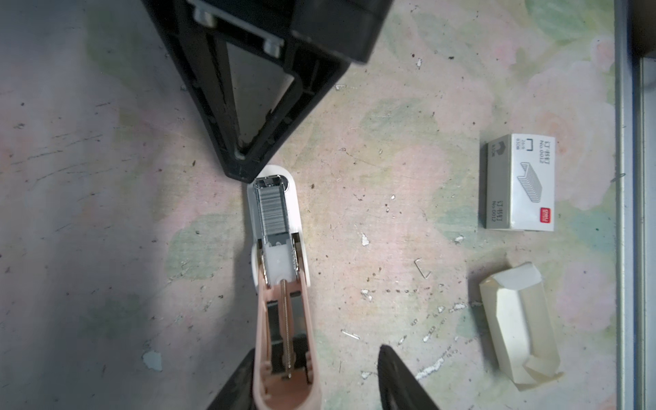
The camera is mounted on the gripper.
side-to-side offset of the white sleeve from fingertips
Reply in plain English. Just about 120 mm to the right.
Tell me which way, left or right, the TCP should go for the staples. Reply in plain English. Left for the staples.
What lateral offset do the fingertips have to make up to be aligned with the white tray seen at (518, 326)? Reply in plain English. 133 mm to the right, roughly.
How much more forward travel do the fingers need to be level with the white tray? Reply in plain English. About 44 mm, forward only.
